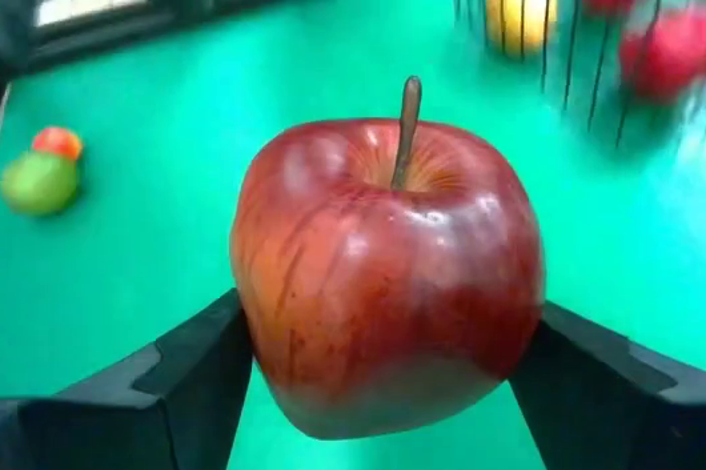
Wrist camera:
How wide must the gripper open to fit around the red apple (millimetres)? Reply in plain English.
Best guess: 58 mm.

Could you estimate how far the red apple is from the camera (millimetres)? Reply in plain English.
Somewhere near 70 mm.

